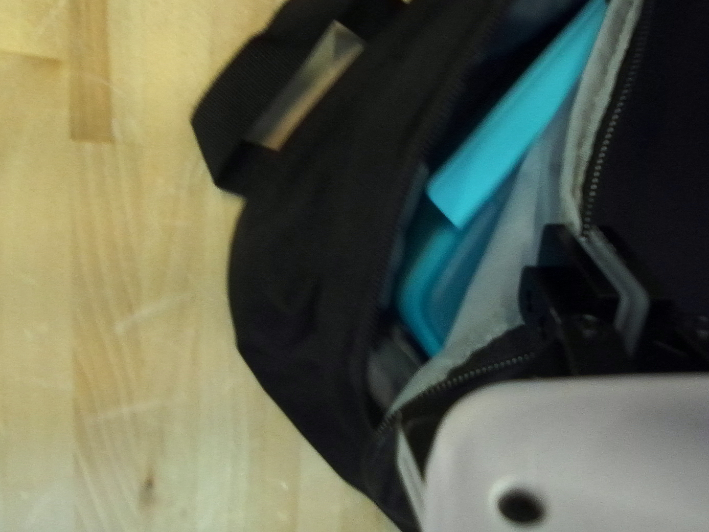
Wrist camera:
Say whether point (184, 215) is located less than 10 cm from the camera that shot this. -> No
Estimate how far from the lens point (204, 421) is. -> 28.5 cm
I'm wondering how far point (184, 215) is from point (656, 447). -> 22.9 cm
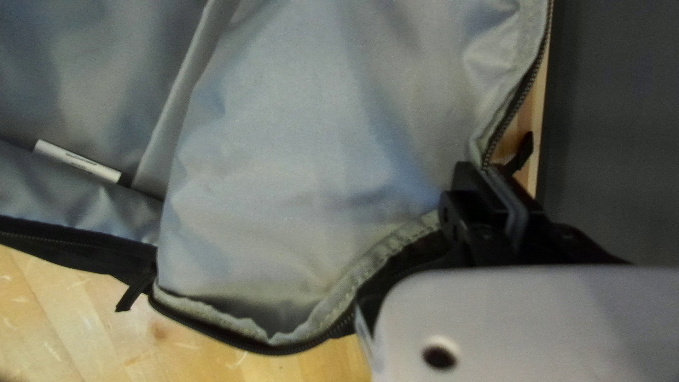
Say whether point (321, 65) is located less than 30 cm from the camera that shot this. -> Yes
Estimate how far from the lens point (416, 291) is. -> 7.7 cm
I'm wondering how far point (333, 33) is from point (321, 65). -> 1.2 cm
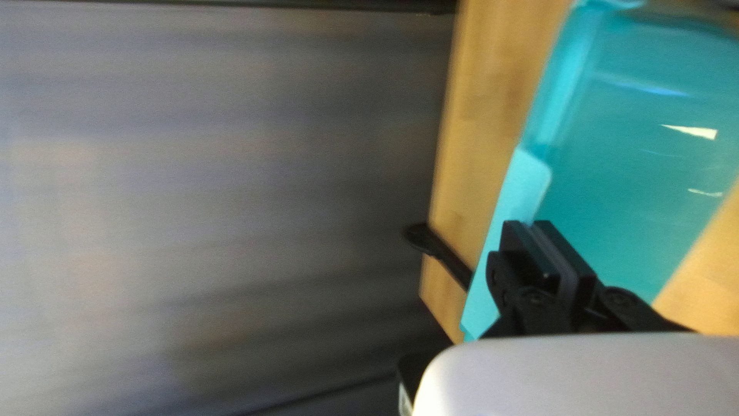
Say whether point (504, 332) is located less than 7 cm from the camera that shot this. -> No
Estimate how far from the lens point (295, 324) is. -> 89.4 cm
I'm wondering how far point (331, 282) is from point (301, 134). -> 32.5 cm
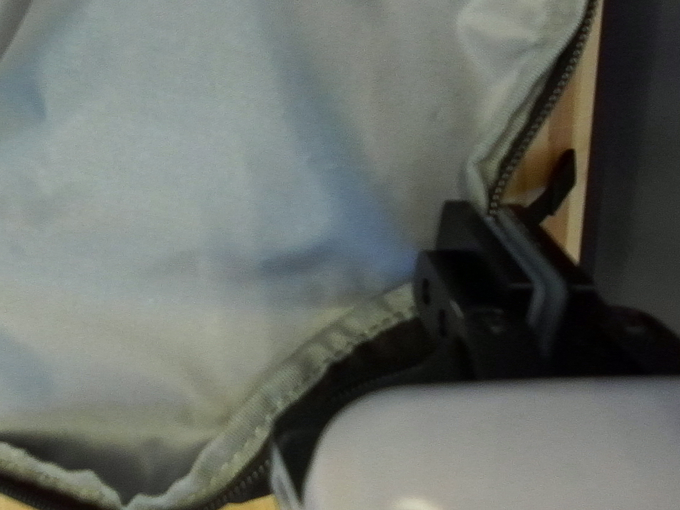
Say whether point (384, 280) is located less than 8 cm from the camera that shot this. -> No
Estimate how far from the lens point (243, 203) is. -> 15.6 cm
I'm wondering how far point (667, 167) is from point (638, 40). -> 8.8 cm
